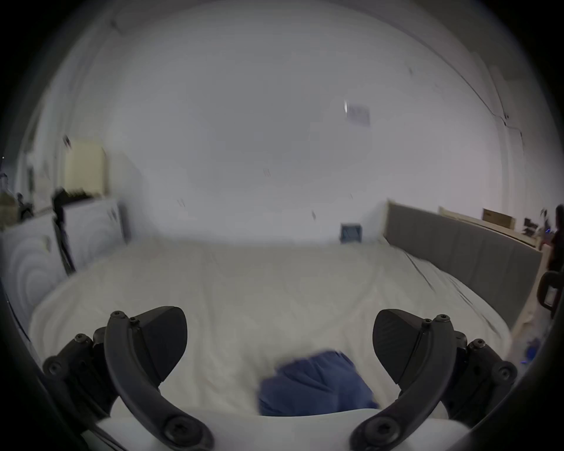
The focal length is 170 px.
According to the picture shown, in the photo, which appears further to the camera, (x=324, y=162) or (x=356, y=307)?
(x=324, y=162)

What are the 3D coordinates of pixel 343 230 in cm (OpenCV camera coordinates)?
(46.0, 2.9, 121.3)

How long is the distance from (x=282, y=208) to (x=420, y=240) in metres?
0.917

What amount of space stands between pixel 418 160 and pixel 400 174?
296mm

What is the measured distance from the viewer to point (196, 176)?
1.053 meters

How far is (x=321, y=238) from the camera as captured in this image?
121.5cm

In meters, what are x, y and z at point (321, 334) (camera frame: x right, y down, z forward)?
(0.108, 0.303, 0.397)

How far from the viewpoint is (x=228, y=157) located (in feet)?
3.416

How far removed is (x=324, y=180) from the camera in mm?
1124

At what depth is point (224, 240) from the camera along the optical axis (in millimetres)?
1169

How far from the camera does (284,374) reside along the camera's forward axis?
261mm

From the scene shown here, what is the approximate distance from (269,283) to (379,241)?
0.947m

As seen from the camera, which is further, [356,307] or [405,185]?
[405,185]

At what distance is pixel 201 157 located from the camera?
1024mm

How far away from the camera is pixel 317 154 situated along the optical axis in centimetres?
107.7

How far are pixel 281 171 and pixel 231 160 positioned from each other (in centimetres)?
35.3

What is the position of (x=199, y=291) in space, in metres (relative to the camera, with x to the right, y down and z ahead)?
(-0.313, 0.247, 0.556)

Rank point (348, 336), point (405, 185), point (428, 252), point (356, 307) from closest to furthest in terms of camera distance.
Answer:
point (348, 336) < point (356, 307) < point (428, 252) < point (405, 185)

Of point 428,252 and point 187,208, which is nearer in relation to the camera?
point 428,252

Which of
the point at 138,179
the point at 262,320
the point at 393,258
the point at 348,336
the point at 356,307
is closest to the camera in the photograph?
the point at 348,336

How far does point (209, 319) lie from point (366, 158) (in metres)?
1.353

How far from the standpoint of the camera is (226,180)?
3.536 ft

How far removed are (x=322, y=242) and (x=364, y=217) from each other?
1.290 feet
